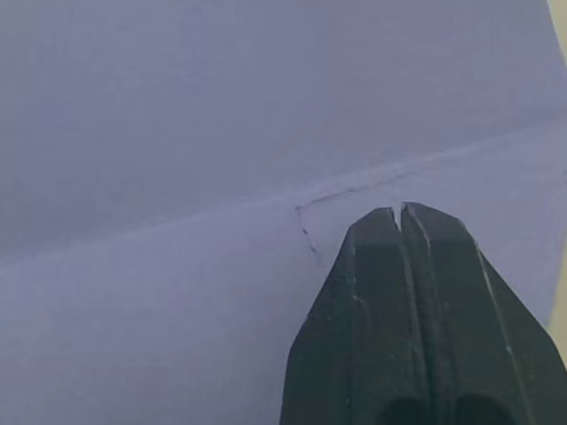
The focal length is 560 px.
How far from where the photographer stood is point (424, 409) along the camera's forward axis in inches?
2.34

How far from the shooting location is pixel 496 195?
0.380 ft

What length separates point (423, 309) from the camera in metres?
0.067

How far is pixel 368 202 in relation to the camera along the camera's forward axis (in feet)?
0.363

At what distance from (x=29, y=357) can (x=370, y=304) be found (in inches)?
2.21

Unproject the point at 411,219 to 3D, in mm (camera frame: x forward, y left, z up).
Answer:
(80, -19, -1)

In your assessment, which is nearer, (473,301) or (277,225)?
(473,301)

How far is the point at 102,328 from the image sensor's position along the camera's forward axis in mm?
96

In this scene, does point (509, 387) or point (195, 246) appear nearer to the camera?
point (509, 387)

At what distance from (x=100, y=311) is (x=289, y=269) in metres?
0.032

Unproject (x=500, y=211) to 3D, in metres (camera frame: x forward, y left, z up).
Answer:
(0.114, -0.046, 0.000)

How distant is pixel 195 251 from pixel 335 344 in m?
0.044

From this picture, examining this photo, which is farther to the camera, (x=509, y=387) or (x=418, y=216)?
(x=418, y=216)

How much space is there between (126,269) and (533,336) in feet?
0.218

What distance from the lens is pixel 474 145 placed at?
0.121 meters

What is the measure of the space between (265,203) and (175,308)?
0.082ft

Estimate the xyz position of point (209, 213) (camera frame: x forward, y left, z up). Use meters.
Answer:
(0.106, 0.013, 0.000)

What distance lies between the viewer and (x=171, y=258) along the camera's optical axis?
10.2cm

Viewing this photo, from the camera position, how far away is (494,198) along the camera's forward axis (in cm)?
11.5

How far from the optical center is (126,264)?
10.1 centimetres
